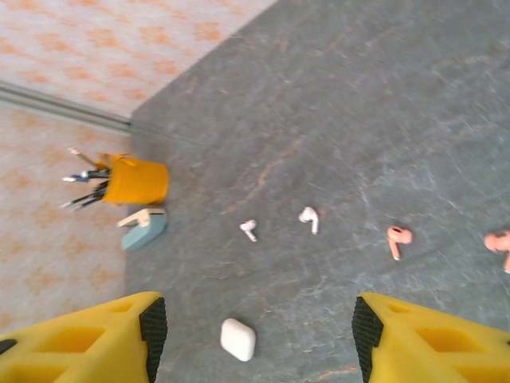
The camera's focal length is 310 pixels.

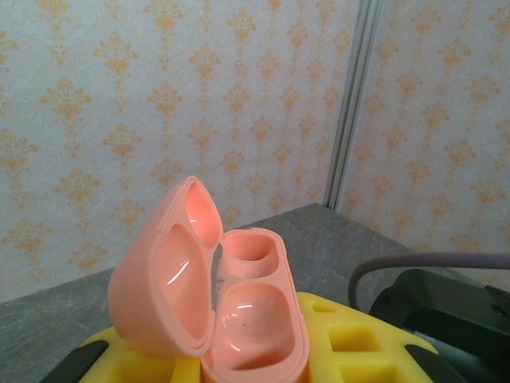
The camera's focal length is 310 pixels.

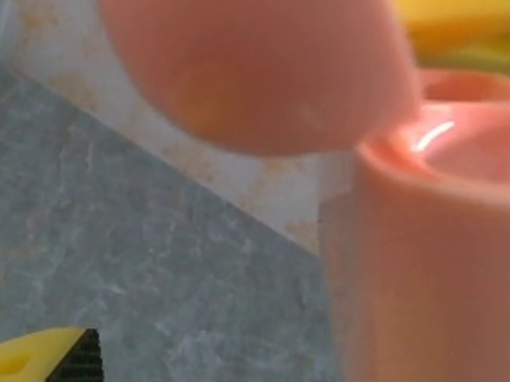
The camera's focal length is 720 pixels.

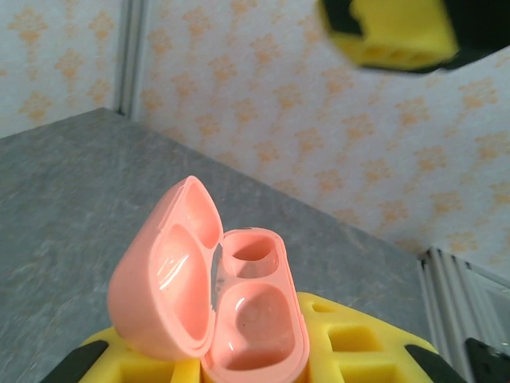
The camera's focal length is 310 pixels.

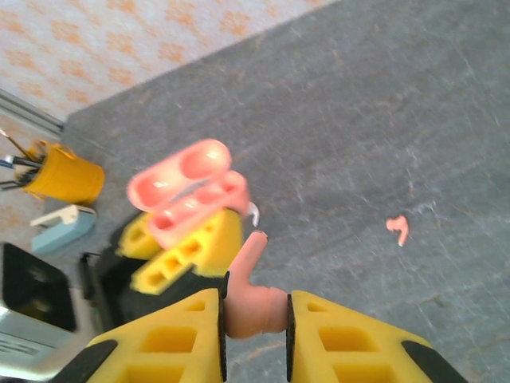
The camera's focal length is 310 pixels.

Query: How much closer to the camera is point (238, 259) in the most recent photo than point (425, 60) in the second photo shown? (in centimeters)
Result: 55.5
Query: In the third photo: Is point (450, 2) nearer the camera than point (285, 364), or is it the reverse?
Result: point (450, 2)
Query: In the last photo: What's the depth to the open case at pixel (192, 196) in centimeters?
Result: 17.9
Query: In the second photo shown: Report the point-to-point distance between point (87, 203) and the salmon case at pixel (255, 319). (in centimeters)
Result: 48.6
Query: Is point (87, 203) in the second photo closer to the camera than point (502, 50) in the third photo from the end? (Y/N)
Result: N
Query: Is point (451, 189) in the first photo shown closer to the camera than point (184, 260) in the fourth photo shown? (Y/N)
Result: N
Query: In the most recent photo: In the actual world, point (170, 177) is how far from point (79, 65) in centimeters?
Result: 61.7
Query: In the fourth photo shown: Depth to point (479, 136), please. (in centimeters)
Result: 51.9
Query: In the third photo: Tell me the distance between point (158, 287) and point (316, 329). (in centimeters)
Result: 12.1
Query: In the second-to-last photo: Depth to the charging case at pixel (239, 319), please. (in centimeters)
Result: 7.1
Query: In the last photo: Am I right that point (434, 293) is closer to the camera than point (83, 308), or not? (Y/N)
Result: N
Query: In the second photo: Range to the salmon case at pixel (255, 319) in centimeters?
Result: 7.0
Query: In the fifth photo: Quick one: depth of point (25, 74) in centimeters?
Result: 66.4
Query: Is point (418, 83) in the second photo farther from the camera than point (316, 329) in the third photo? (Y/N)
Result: Y
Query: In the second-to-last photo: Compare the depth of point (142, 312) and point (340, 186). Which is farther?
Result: point (340, 186)
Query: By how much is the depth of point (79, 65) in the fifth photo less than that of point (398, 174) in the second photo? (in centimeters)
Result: 10.4
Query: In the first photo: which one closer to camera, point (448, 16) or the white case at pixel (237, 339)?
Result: point (448, 16)
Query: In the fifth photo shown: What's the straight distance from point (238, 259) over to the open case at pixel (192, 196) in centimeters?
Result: 8.9
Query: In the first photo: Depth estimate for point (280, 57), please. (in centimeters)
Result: 46.0
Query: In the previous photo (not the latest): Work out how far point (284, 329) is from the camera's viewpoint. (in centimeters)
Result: 6.6
